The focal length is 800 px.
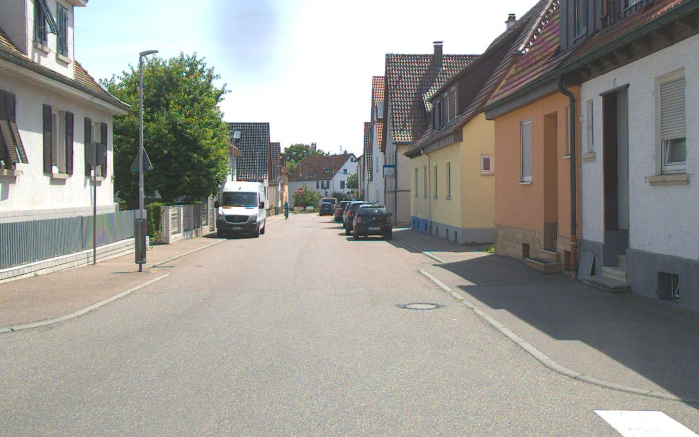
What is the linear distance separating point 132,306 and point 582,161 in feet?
27.4

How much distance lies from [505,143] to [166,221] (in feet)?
51.5

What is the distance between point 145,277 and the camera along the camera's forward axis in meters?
17.3

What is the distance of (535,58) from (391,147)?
36293 millimetres

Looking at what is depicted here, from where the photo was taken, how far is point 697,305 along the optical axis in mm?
10266

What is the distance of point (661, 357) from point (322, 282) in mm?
8659

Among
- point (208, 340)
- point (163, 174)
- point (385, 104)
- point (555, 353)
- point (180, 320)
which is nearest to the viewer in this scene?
point (555, 353)

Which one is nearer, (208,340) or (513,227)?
(208,340)

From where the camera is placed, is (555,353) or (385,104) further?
(385,104)

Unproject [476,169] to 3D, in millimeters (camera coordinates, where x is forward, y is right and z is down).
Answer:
(27836, 4453, -1621)

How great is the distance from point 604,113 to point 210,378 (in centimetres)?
915

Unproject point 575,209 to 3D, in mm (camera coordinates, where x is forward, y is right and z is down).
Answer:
(14836, 4230, -159)

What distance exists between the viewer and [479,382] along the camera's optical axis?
6.88m

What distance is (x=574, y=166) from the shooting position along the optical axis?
48.7 ft

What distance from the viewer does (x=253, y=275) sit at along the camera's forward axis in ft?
57.3

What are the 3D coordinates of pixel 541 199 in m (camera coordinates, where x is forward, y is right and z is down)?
(17.62, 4.26, -0.40)

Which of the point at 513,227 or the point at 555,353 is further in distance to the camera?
the point at 513,227

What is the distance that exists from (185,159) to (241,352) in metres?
29.0

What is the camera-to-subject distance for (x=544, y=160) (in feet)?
56.7

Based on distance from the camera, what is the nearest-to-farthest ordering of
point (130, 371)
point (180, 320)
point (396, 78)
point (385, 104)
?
point (130, 371) < point (180, 320) < point (396, 78) < point (385, 104)

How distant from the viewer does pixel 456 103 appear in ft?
107

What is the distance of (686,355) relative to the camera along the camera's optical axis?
772 cm

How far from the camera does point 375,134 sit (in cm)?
7152
